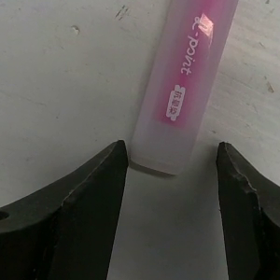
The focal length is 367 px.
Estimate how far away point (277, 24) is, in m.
0.14
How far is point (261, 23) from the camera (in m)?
0.14
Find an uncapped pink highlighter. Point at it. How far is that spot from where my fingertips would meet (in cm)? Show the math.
Where the fingertips would meet: pixel (171, 152), depth ≈ 14.9 cm
Uncapped pink highlighter: pixel (191, 60), depth ≈ 13.4 cm
Ahead = object depth - fingertip depth = 13.4 - 14.9 = -1.5 cm
Right of the fingertips ≈ 0.8 cm
Down from the fingertips ≈ -3.5 cm
Distance = sqrt(ahead^2 + right^2 + down^2) = sqrt((-1.5)^2 + 0.8^2 + (-3.5)^2) = 3.9 cm
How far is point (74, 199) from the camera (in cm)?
8.7
